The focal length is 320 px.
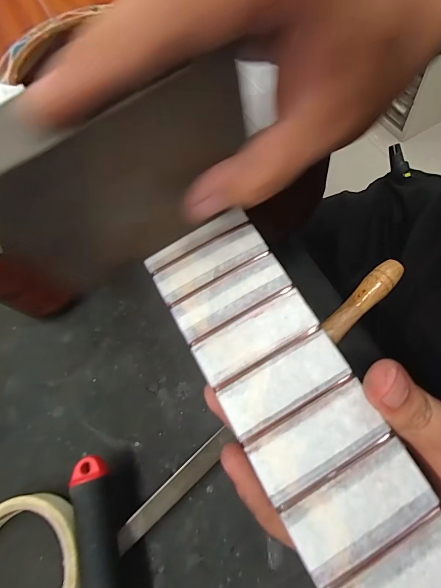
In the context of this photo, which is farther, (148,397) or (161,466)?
(148,397)

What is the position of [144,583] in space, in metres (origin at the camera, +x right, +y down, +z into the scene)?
(-0.045, 0.175, 0.193)

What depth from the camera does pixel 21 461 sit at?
0.787 feet

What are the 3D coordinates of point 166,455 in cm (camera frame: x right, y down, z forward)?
(-3.6, 11.3, 22.5)

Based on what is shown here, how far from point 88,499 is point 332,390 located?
181 millimetres

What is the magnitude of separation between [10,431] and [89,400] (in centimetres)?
6.2

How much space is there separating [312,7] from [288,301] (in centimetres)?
9.5

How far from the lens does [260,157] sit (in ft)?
0.395

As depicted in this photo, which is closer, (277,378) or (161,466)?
(277,378)

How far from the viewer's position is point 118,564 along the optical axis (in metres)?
0.193

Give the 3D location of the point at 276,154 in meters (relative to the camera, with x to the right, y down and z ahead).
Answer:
(0.022, -0.052, 0.121)

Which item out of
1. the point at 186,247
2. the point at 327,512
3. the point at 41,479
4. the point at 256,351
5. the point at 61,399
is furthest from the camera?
the point at 61,399

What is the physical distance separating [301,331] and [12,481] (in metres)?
0.236

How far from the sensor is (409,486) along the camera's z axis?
0.101m

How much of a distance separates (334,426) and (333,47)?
0.411 ft

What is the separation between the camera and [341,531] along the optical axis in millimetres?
100

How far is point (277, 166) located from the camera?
0.123 m

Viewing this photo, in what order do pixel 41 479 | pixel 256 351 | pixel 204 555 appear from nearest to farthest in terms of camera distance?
pixel 256 351
pixel 204 555
pixel 41 479

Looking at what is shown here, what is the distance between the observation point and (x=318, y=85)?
107 mm

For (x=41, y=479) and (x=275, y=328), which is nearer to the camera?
(x=275, y=328)

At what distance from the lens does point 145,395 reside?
0.244 m

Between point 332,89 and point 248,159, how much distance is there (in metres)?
0.036

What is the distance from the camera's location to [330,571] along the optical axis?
9.7 centimetres
